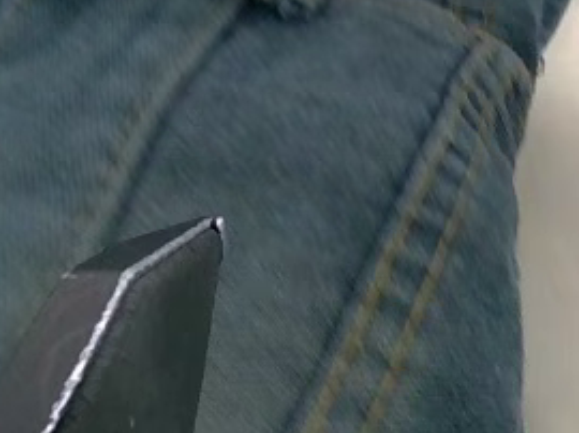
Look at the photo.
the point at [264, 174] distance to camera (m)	0.167
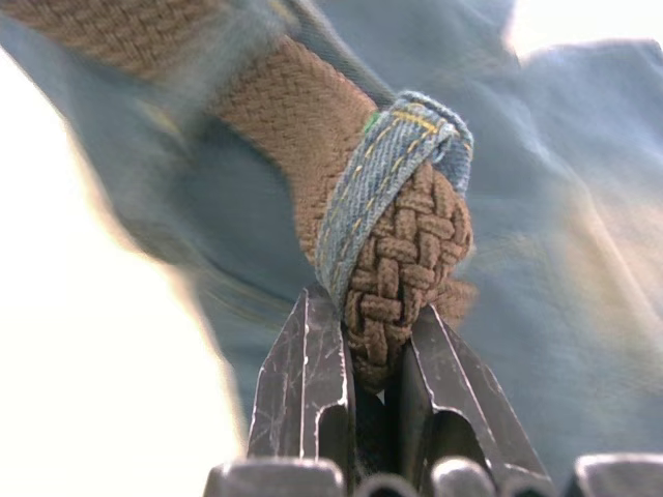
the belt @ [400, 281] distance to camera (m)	0.066
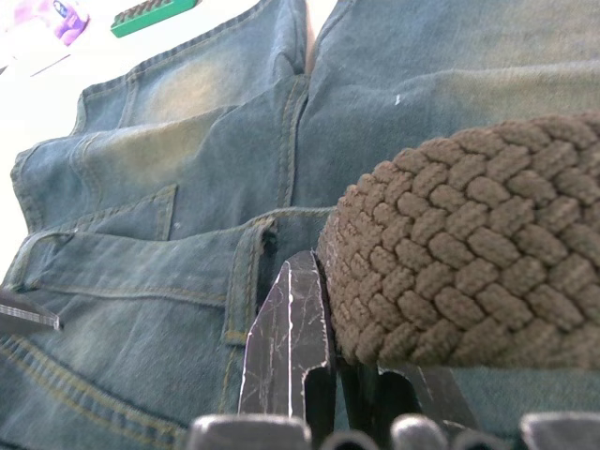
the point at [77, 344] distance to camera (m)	0.198
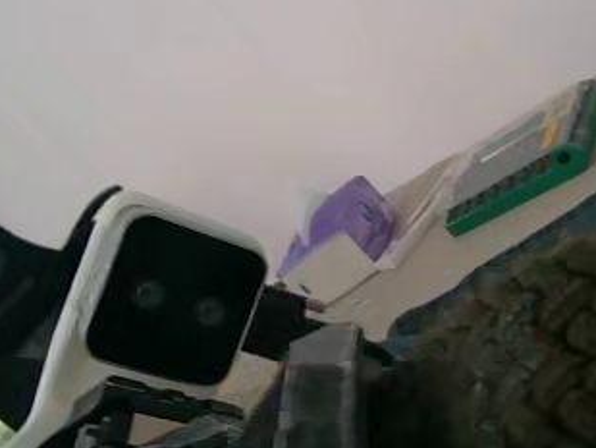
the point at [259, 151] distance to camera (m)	1.177
